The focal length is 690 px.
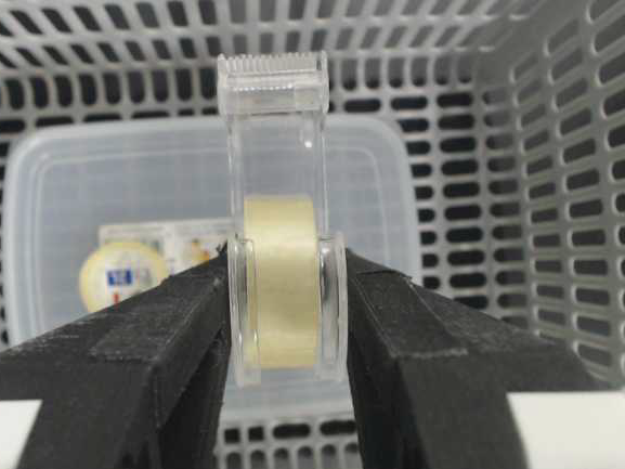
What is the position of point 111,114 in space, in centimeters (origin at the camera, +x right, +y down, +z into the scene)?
(-12.7, -7.6, 43.2)

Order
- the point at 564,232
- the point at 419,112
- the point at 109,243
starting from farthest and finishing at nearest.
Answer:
1. the point at 419,112
2. the point at 564,232
3. the point at 109,243

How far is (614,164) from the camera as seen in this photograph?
343 millimetres

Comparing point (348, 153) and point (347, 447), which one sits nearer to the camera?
point (348, 153)

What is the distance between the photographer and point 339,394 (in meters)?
0.356

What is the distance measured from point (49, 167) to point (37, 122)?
101 mm

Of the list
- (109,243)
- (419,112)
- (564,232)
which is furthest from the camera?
(419,112)

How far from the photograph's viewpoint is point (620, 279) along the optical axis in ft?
1.126

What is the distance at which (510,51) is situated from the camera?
1.348 ft

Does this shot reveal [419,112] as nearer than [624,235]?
No

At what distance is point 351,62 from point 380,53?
0.066 feet

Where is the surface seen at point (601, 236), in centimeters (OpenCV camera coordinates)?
(15.0, 0.1, 36.0)

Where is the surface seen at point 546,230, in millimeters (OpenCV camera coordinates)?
(136, -3, 403)

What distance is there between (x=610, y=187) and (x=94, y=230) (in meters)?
0.258

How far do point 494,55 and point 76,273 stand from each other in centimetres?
27.6

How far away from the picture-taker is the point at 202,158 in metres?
0.351

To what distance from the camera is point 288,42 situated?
0.405m

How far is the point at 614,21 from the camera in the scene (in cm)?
32.8

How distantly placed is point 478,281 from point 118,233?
228 mm

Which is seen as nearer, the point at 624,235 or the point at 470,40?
the point at 624,235

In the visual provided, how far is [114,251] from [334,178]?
11.6cm

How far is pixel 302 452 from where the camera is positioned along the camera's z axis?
418mm

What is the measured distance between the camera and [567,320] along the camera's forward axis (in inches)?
15.23
